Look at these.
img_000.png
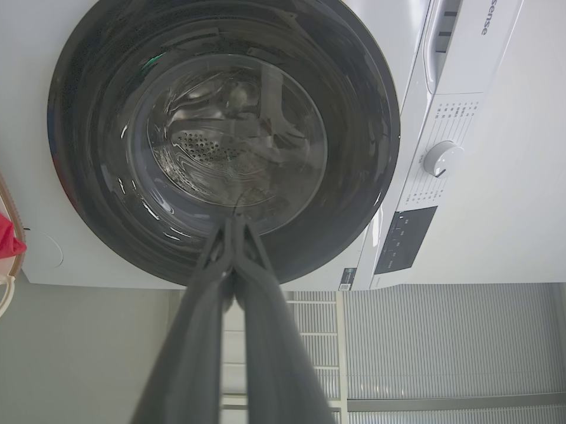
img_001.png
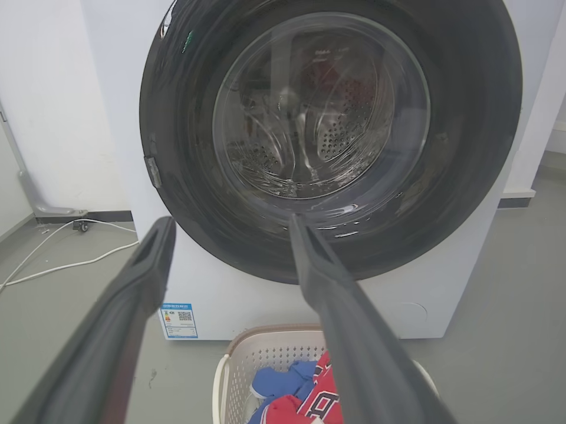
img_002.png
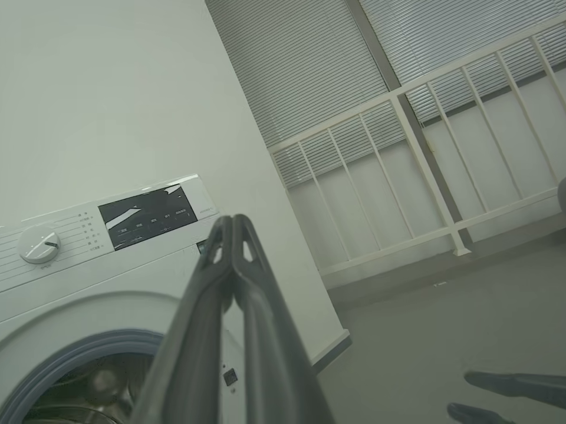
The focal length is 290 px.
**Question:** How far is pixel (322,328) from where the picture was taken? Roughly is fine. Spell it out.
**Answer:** one hundred thirty-eight centimetres

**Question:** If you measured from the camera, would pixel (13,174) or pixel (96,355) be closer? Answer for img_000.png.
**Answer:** pixel (13,174)

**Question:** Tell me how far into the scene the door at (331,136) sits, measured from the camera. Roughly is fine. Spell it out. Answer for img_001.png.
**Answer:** forty-eight centimetres

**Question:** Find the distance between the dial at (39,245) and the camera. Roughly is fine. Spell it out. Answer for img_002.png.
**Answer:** thirty-eight centimetres

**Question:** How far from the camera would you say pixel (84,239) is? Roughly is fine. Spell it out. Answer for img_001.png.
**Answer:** one hundred three centimetres

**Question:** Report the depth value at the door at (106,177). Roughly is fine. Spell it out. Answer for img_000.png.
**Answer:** forty centimetres

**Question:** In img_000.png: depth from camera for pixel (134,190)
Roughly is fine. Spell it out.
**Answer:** forty-four centimetres

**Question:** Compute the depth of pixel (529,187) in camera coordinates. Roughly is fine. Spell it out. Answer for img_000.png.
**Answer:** fifty-six centimetres

